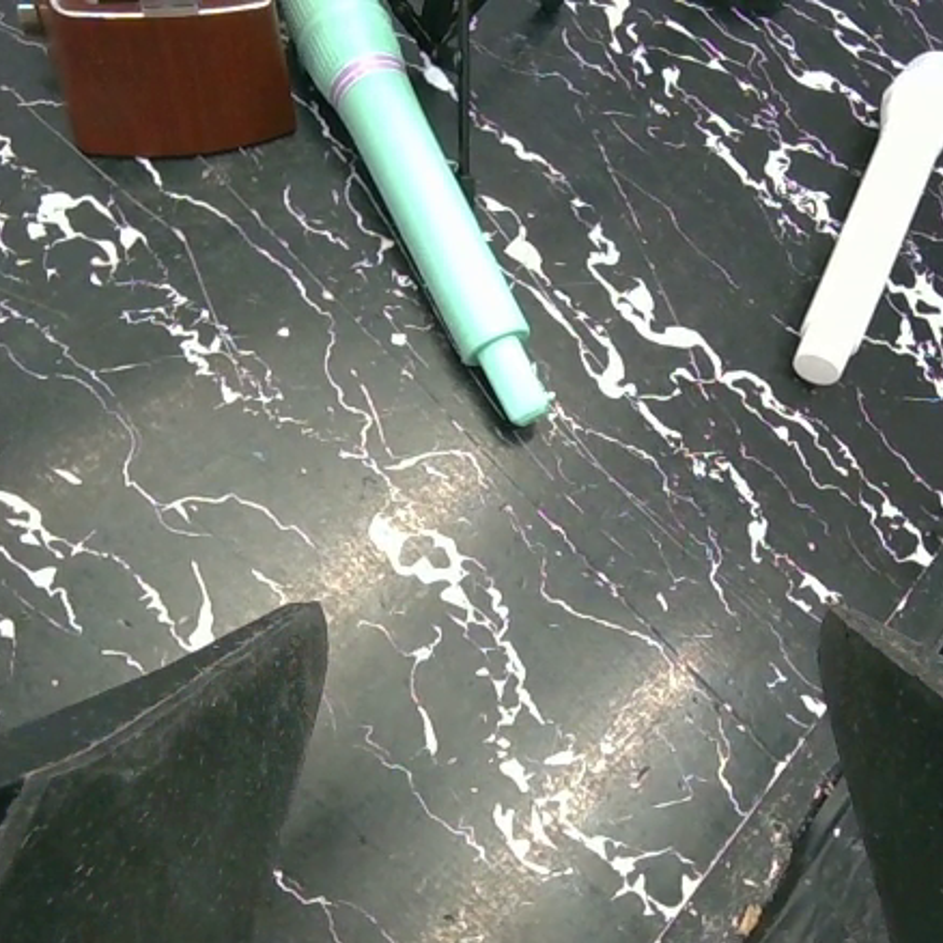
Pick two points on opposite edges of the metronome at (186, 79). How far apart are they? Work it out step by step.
Physical size ≈ 8.7 cm
Edges: (59, 79), (287, 79)
Size in pixels = 287 - 59 = 228 px
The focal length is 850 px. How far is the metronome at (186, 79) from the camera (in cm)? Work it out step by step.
Depth = focal length * physical size / size in pixels = 850 * 8.7 / 228 = 32.4 cm
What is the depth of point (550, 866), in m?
0.33
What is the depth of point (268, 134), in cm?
38.1
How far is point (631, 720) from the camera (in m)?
0.36
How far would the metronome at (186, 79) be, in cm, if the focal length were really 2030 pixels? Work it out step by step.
Depth = focal length * physical size / size in pixels = 2030 * 8.7 / 228 = 77.5 cm
